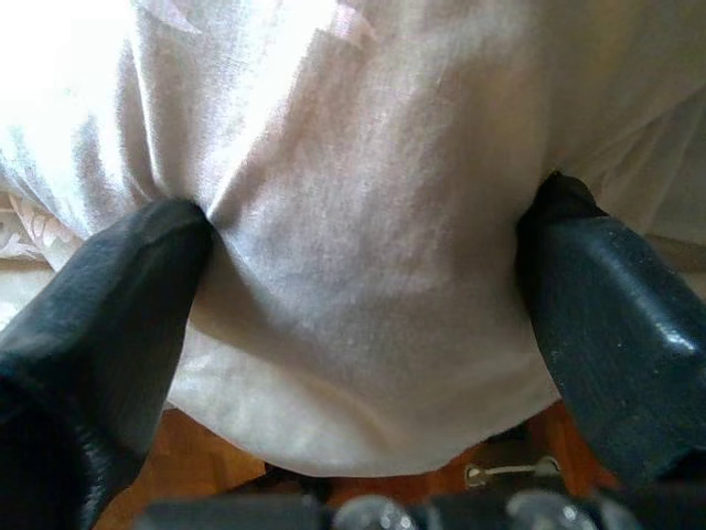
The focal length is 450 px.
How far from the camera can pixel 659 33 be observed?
0.070 m

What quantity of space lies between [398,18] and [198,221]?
0.048 metres

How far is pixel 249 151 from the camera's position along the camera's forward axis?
0.229 ft

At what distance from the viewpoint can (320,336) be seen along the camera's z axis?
0.086 meters

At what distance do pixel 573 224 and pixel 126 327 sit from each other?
0.228 ft

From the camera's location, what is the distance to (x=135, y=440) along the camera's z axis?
0.217 ft

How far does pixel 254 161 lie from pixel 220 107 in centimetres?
1.1

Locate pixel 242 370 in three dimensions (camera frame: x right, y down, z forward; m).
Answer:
(-0.033, 0.033, 0.130)

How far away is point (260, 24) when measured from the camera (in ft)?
0.208

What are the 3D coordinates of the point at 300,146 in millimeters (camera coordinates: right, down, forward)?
(-8, -18, 68)

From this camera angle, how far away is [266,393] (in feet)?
0.448

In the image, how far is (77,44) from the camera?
77mm

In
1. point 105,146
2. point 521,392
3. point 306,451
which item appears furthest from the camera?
point 306,451

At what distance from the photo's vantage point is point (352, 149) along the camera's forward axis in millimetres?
66

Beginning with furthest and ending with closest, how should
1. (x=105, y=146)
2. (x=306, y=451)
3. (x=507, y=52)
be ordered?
1. (x=306, y=451)
2. (x=105, y=146)
3. (x=507, y=52)

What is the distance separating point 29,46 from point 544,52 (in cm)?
9.5

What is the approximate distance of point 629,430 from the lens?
0.202 feet

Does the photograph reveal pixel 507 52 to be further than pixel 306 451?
No

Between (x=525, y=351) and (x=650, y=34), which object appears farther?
(x=525, y=351)

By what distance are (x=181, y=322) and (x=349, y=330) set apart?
1.21 inches

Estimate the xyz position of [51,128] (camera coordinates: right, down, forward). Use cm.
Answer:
(-6.1, -2.6, 8.7)

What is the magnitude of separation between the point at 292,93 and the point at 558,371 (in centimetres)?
6.5

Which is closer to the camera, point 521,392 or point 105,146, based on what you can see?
point 105,146
